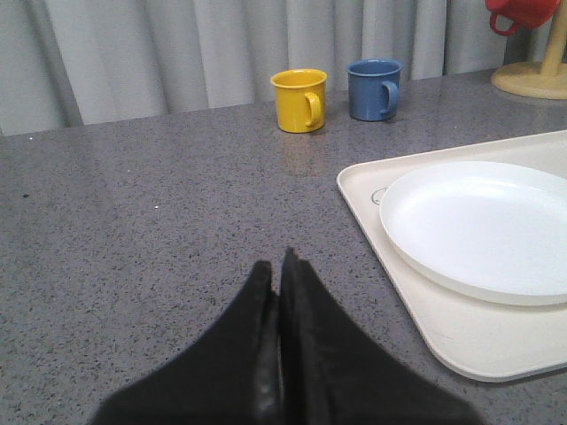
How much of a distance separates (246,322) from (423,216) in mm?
345

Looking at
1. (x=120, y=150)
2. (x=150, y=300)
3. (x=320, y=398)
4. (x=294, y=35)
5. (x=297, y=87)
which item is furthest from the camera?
(x=294, y=35)

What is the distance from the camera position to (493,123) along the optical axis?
0.575 metres

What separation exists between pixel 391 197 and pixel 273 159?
0.576 ft

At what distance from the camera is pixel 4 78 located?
0.638m

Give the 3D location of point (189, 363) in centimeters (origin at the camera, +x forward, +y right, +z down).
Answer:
(6.9, -1.5, 2.7)

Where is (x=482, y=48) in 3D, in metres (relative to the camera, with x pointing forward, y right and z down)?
(0.746, 0.337, -0.246)

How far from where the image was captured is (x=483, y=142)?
53.2cm

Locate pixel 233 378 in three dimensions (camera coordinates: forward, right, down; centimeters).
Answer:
(6.5, -0.8, 2.8)

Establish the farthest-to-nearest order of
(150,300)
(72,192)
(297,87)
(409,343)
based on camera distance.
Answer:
(297,87) → (72,192) → (150,300) → (409,343)

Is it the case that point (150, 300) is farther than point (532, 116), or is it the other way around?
point (532, 116)

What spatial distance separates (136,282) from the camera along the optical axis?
0.361 m

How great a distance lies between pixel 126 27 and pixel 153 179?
0.265 metres

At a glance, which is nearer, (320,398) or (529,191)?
(320,398)

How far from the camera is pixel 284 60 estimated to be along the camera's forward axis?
714mm

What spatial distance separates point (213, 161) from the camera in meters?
0.547

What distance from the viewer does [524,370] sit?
25.4 cm

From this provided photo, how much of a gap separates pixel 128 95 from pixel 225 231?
383 millimetres

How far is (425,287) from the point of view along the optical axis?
328mm

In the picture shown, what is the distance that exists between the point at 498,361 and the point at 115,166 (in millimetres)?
470

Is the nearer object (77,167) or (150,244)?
(150,244)

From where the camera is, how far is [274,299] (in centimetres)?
11.0
